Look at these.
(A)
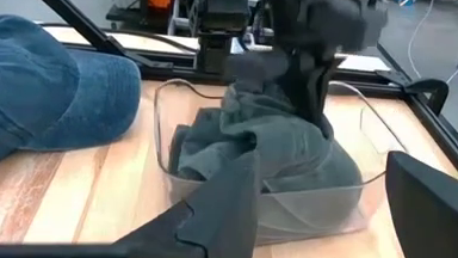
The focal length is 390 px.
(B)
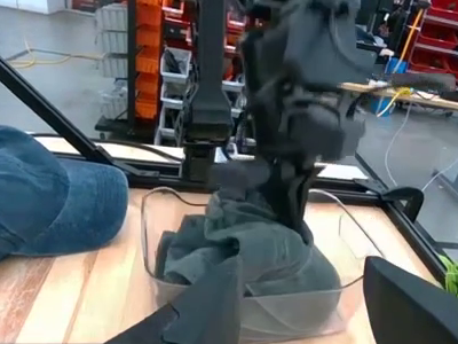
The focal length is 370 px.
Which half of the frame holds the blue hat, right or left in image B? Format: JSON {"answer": "left"}
